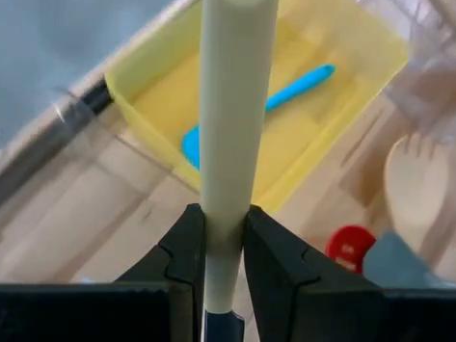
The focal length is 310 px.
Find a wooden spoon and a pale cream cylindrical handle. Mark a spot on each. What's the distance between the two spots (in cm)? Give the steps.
Wooden spoon: pixel (417, 163), depth ≈ 31.9 cm
Pale cream cylindrical handle: pixel (227, 162), depth ≈ 8.8 cm
Gap across the image ≈ 22.1 cm
Depth gap = 31.9 − 8.8 = 23.1 cm
Total distance = √(gap across the image² + depth gap²) = √(22.1² + 23.1²) = 32.0 cm
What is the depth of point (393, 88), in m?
0.371
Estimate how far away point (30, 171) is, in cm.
28.7
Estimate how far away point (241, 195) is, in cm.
9.3
